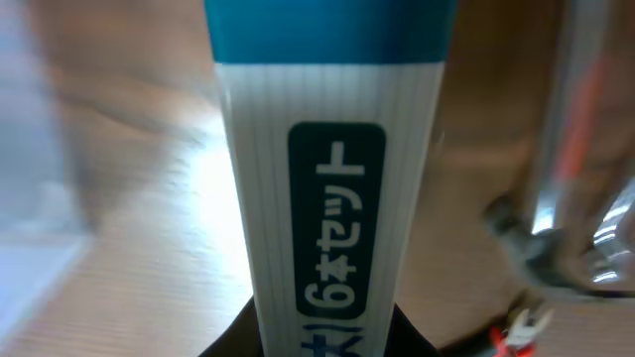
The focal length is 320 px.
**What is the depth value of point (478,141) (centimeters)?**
13.2 centimeters

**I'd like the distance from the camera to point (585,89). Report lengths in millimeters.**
121 millimeters

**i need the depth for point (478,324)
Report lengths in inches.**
7.2 inches

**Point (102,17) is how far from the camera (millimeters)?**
116 millimeters

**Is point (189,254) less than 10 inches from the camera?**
yes

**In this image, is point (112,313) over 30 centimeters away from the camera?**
no

